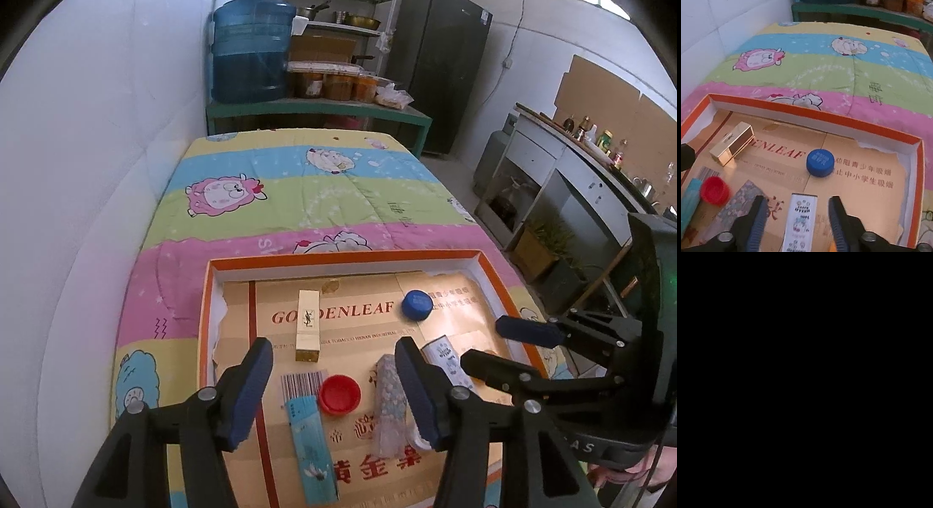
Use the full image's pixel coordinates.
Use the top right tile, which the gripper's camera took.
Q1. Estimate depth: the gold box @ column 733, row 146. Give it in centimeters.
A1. 21.1 cm.

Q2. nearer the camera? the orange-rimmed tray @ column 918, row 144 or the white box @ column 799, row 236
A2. The white box.

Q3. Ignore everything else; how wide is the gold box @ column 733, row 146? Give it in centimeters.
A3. 2.8 cm.

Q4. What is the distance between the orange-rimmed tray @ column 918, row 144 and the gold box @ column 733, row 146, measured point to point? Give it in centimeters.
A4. 21.3 cm.

